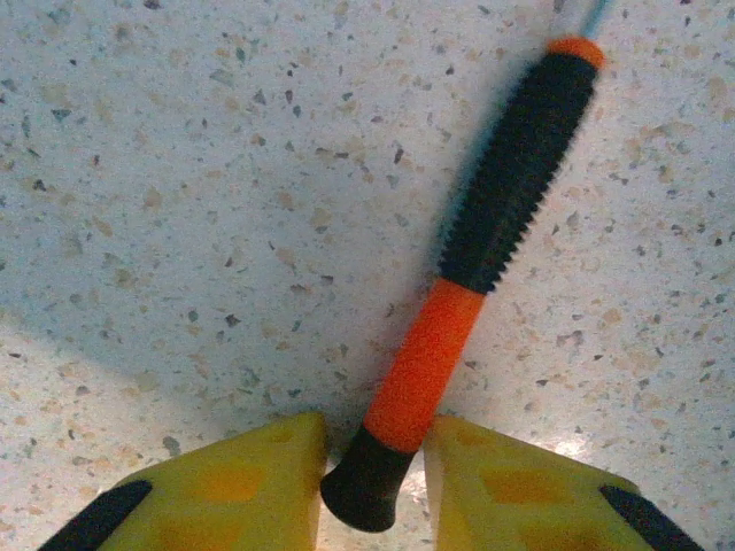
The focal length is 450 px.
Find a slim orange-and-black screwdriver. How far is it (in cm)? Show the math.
Position in the image: (505, 173)
Edge pixels: (344, 522), (574, 36)
Apparent span = √((574 − 344)² + (522 − 36)²) = 538 px
Actual span ≈ 10.1 cm
Distance = focal length × actual span ÷ apparent span = 450 × 10.1 ÷ 538 = 8.4 cm
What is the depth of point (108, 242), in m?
0.084
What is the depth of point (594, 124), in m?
0.087
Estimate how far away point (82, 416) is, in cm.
8.9
